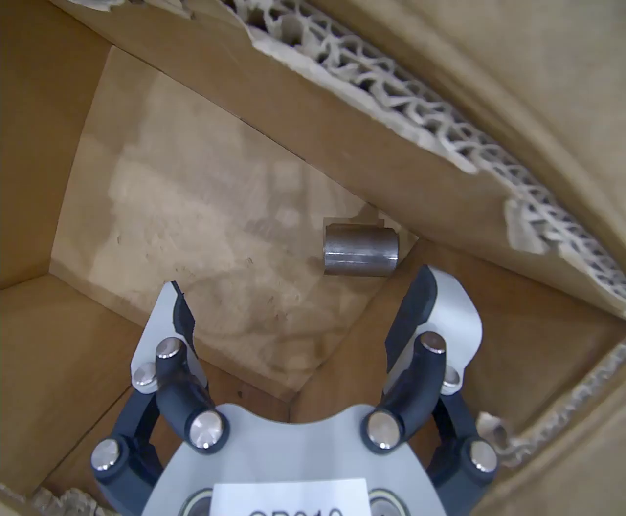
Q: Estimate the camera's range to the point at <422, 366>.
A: Looks like 7 cm.
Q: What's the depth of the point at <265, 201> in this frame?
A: I'd estimate 20 cm.
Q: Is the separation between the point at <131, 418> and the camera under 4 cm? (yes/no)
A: No
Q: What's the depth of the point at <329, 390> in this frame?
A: The point at <329, 390> sits about 20 cm away.
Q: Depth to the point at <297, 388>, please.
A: Close to 25 cm.
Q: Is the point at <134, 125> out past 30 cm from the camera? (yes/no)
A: No
